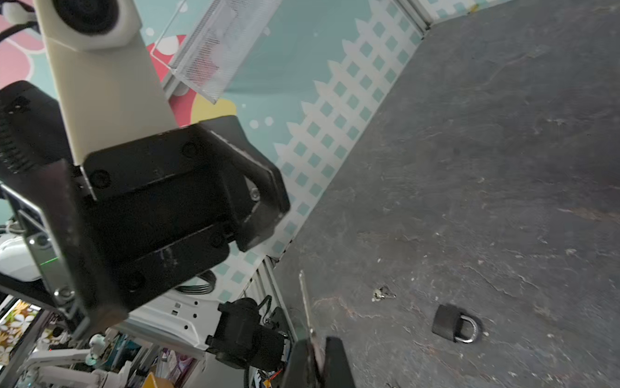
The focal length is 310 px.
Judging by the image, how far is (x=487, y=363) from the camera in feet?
1.018

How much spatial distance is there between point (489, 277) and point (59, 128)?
41.2 centimetres

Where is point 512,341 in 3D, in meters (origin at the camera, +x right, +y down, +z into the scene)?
(0.199, 0.134, 0.302)

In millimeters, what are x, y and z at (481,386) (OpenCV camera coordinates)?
(169, 176, 305)

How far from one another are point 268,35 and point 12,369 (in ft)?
3.192

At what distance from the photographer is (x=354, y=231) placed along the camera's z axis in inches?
23.42

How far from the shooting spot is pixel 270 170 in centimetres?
10.6

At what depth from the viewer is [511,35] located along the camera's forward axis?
0.512m

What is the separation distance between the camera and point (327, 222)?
2.284ft

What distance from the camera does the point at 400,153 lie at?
0.602m

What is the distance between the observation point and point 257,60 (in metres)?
0.735

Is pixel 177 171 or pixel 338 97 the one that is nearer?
pixel 177 171

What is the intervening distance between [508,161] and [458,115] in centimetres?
14.7

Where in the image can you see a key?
(305, 303)

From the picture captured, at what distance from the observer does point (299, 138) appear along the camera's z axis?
81.3cm

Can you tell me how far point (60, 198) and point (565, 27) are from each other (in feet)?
1.968

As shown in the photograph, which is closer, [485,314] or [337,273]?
[485,314]

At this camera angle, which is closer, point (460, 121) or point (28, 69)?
point (460, 121)
